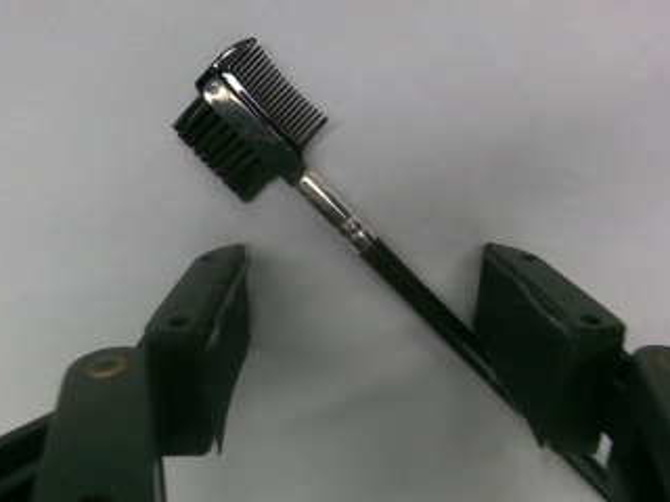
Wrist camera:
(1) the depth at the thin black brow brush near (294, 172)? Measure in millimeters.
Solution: 96 millimeters
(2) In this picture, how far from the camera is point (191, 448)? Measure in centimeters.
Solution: 6.7 centimeters
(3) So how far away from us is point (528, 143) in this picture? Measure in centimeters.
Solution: 10.1 centimeters
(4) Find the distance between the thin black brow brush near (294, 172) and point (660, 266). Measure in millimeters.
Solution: 87 millimeters
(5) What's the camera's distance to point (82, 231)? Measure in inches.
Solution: 3.9 inches
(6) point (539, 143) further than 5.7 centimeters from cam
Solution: yes
